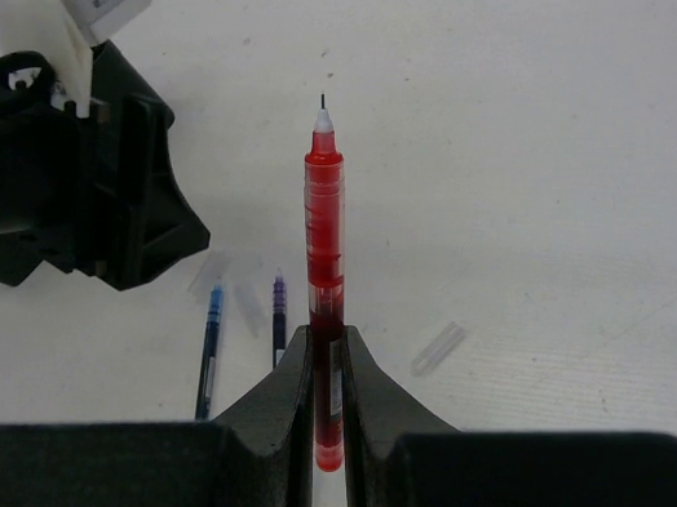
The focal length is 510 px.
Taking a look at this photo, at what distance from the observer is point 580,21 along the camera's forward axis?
401mm

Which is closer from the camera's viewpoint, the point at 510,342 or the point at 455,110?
the point at 510,342

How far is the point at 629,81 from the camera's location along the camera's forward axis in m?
0.37

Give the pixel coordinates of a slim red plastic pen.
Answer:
(324,235)

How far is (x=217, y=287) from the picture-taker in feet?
1.34

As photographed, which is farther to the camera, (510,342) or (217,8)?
(217,8)

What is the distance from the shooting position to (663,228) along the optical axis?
1.068ft

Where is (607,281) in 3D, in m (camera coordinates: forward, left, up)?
(0.324, -0.172, -0.018)

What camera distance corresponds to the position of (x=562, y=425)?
0.988ft

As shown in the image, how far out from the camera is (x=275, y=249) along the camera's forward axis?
40.7 cm

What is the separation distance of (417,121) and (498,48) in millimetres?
89

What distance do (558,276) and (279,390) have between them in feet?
0.92

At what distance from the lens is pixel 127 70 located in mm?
432

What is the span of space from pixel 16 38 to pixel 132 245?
10.7 cm

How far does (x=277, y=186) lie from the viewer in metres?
0.43

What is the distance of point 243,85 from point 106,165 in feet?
0.85

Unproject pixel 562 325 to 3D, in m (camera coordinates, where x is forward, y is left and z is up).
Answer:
(0.322, -0.143, -0.046)

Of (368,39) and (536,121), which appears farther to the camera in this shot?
(368,39)
